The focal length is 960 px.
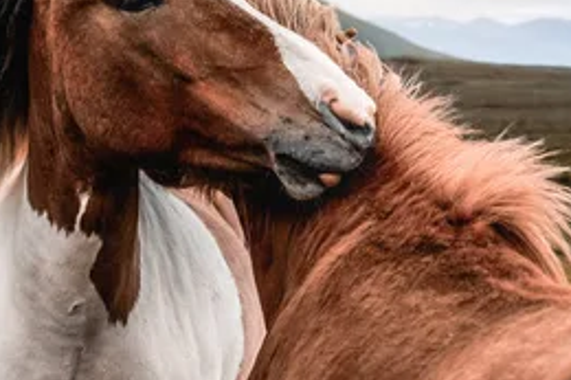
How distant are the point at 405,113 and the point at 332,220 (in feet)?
1.30

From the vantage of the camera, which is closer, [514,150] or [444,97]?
[514,150]

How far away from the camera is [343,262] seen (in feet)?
8.65

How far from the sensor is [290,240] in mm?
3114

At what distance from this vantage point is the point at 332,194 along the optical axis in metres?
2.91

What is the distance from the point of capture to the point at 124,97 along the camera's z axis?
303 centimetres

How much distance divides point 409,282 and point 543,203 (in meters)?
0.41

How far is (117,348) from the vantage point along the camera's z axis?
364cm

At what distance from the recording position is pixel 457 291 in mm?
2239

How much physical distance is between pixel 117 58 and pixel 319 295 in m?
1.01

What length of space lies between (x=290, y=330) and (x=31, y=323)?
4.37 ft

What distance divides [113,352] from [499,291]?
1.88 meters

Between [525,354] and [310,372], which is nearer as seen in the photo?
[525,354]

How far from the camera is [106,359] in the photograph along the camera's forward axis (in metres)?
3.63

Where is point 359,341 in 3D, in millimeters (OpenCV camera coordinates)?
(177, 365, 2361)

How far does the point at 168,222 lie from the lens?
4.33 metres

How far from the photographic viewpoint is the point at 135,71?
9.80ft

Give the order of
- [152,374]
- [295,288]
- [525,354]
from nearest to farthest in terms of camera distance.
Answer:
[525,354]
[295,288]
[152,374]

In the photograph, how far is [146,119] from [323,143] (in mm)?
642

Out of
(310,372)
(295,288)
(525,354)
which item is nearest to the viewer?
(525,354)

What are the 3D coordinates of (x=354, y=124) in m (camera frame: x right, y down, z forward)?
(0.19, -0.19, 2.68)

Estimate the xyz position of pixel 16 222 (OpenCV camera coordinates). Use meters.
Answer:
(-1.05, 0.13, 3.70)

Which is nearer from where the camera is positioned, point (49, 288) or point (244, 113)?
point (244, 113)
